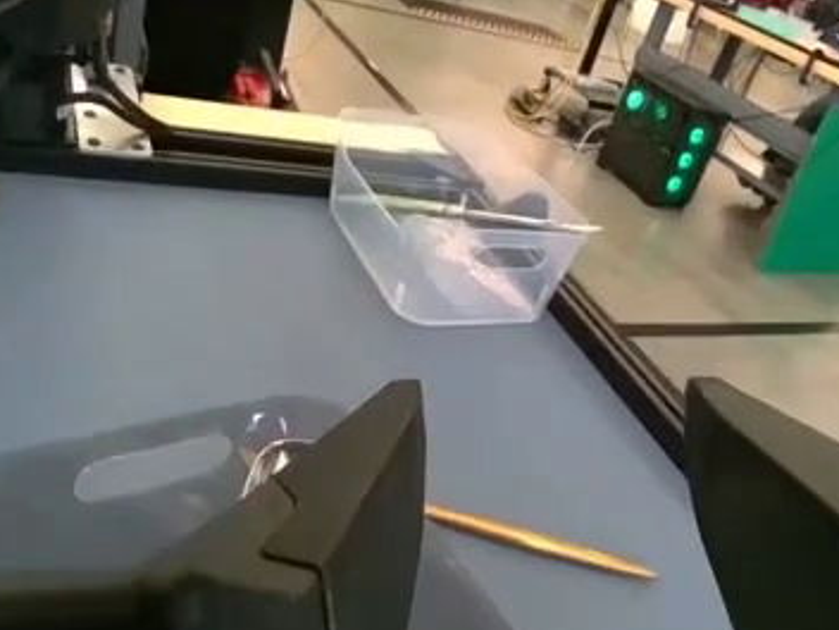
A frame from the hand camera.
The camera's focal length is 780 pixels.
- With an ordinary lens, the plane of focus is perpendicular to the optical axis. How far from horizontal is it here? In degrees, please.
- 59°
